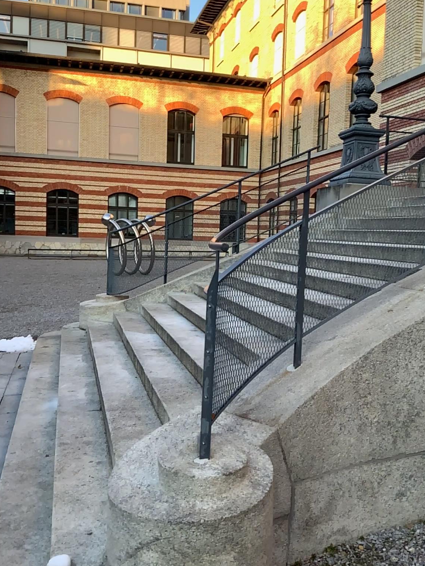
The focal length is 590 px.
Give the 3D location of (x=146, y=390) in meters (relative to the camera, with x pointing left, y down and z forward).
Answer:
(0.46, 0.76, 4.18)

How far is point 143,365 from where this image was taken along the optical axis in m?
4.69

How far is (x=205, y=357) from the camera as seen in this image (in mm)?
2421

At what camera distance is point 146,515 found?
2.26 metres

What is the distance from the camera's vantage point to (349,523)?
3188 mm

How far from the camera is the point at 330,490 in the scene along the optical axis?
122 inches

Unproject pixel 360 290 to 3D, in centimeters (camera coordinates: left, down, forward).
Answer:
(-88, 5, 348)

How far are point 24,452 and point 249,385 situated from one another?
1.85 metres

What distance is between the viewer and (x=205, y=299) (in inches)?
105

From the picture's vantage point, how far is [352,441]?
3146 mm

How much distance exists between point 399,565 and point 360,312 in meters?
1.37

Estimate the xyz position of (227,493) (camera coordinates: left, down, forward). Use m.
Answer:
(-0.06, 0.80, 2.27)

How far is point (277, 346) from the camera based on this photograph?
3156 mm

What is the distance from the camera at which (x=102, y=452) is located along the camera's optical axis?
358cm

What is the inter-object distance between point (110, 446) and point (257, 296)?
1.37 meters
